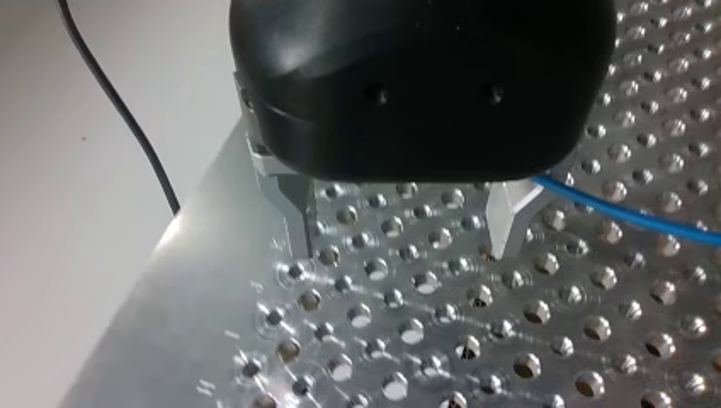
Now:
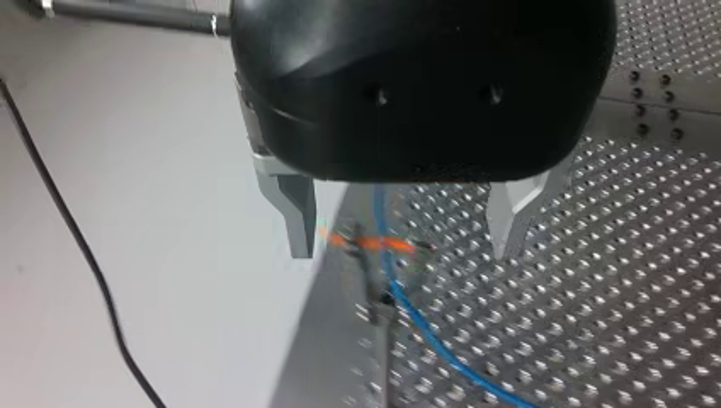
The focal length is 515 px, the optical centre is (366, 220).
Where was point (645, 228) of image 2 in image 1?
out of view
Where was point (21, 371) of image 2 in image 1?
out of view
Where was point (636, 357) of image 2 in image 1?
out of view
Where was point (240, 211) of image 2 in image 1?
out of view
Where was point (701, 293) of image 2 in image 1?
out of view
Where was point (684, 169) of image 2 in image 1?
out of view
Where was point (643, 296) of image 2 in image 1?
out of view
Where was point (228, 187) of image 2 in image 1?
out of view
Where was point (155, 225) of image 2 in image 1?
out of view
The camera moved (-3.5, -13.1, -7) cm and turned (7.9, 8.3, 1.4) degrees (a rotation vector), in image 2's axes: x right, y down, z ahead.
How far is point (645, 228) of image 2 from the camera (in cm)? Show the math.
In image 1: out of view, so can't triangulate
Estimated depth ≈ 41.3 cm
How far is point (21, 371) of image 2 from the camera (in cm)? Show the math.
In image 1: out of view, so can't triangulate
Estimated depth ≈ 35.0 cm
